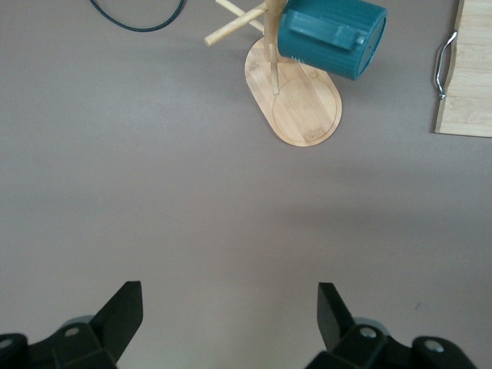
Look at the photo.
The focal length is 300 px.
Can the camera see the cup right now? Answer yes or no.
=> yes
